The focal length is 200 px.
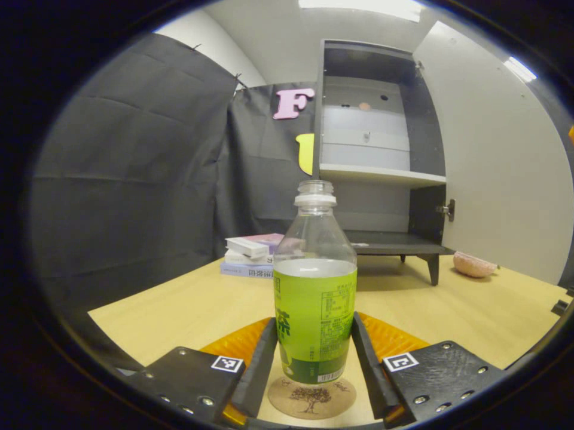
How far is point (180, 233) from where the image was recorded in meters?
0.898

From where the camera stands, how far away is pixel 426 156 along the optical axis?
49.9 cm

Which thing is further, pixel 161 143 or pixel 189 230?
pixel 189 230

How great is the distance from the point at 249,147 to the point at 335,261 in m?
1.211

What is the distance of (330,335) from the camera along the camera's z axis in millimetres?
106

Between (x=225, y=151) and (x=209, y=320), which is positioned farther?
(x=225, y=151)

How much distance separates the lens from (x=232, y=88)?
1238mm

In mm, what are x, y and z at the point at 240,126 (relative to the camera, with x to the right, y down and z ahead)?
(-348, -706, 1190)

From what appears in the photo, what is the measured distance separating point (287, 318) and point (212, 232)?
1.099 meters

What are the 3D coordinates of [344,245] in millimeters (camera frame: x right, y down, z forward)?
(39, 24, 127)

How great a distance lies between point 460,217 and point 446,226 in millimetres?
65

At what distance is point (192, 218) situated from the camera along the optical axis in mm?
985

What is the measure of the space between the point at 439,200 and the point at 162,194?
3.686 ft

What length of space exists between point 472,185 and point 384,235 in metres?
0.358

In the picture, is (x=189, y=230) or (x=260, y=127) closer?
(x=189, y=230)

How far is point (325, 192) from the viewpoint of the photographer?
13.9 centimetres

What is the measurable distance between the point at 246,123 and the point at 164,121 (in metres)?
0.630

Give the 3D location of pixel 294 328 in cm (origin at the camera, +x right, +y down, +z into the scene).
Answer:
(0.3, 8.9, 11.1)

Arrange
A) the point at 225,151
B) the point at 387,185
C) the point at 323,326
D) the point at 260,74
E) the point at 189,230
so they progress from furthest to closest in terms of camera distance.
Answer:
the point at 260,74, the point at 225,151, the point at 189,230, the point at 387,185, the point at 323,326

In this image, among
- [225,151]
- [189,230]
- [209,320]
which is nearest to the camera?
[209,320]

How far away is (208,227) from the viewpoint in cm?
109.4

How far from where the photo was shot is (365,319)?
4.64 inches

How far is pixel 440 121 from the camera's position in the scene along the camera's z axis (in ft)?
1.194
